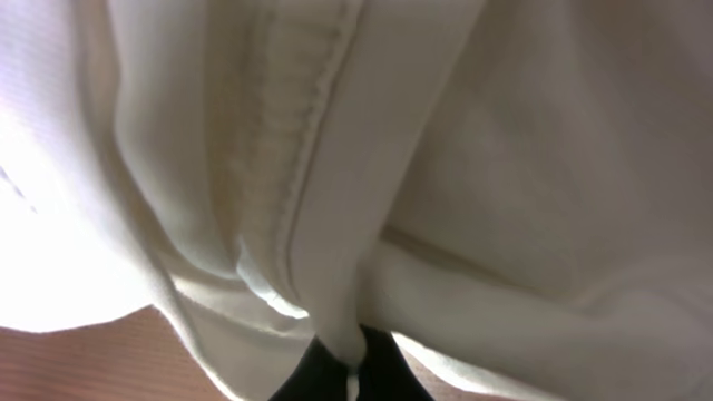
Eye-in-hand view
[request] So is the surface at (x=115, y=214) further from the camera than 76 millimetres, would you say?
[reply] Yes.
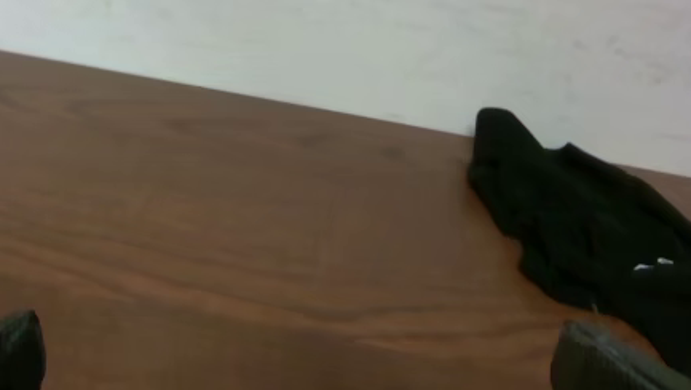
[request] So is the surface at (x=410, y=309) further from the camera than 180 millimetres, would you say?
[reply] Yes.
